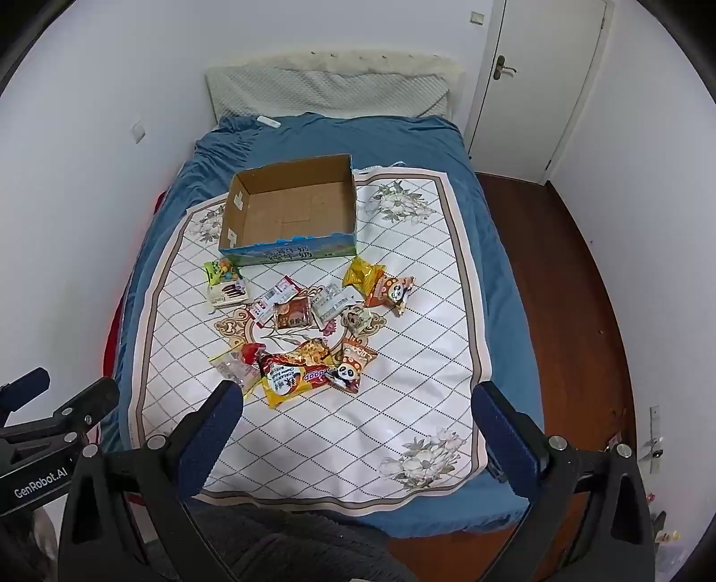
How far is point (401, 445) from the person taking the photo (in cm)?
44.7

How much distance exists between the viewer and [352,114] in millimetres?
1328

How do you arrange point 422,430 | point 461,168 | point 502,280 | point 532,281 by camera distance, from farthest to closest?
1. point 532,281
2. point 461,168
3. point 502,280
4. point 422,430

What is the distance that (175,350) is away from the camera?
19.92 inches

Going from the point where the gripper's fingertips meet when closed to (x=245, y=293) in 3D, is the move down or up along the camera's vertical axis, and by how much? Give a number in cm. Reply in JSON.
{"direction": "up", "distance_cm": 5.4}

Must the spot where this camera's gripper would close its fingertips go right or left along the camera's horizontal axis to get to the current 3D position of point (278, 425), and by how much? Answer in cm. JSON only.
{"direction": "left", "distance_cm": 15.4}

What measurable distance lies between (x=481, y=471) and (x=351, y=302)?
16.68 inches

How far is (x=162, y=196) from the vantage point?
0.963 metres

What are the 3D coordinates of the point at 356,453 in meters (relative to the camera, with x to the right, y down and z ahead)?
(-0.004, 0.276, 0.450)

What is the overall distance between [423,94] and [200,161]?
1.209 meters

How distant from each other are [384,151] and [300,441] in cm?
120.2

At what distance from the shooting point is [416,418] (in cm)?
46.2

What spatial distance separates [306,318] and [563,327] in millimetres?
1531

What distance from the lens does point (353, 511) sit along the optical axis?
0.398 meters

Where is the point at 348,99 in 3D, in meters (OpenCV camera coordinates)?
(-0.060, -1.122, 1.247)

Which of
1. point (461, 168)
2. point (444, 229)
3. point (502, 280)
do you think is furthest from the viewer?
point (461, 168)

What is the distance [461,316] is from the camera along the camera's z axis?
20.33 inches

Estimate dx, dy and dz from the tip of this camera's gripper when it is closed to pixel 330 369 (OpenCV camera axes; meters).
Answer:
(-0.055, 0.091, 0.382)

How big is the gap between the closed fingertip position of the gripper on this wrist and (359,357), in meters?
0.394

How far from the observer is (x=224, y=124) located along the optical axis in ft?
4.123

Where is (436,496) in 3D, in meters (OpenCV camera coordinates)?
(0.152, 0.381, 0.429)

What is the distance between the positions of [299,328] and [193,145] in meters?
1.402

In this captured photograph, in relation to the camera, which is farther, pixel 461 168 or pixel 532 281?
pixel 532 281

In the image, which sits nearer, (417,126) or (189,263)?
(189,263)

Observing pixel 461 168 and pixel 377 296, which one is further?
pixel 461 168

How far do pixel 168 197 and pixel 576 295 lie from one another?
7.731 feet

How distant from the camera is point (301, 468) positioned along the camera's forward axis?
436 millimetres
